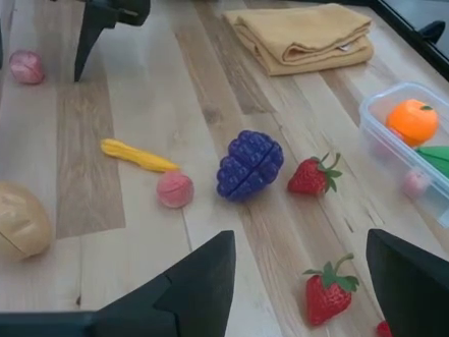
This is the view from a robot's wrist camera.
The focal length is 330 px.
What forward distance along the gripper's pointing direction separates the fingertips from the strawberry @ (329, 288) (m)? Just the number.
0.091
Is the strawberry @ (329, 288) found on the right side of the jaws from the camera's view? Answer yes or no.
Yes.
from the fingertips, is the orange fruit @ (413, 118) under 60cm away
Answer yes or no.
Yes.
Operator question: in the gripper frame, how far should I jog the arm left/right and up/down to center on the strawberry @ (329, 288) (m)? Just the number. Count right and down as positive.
[0.029, 0.089]
